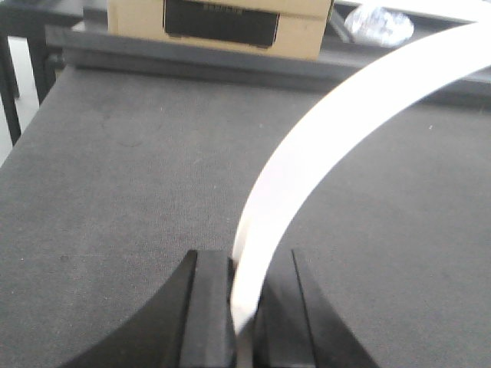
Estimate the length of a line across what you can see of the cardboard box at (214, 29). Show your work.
Actual size ≈ 45.5 cm
Endpoints: (109, 29), (324, 29)
Size in the image = 324 - 109 = 215 px
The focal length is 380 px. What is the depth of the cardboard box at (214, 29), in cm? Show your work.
Depth = focal length * actual size / size in the image = 380 * 45.5 / 215 = 80.4 cm
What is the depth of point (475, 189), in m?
0.689
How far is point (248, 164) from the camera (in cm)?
64.3
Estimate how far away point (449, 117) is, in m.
0.902
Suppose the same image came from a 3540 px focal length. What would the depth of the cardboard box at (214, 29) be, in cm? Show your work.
Depth = focal length * actual size / size in the image = 3540 * 45.5 / 215 = 749.2 cm
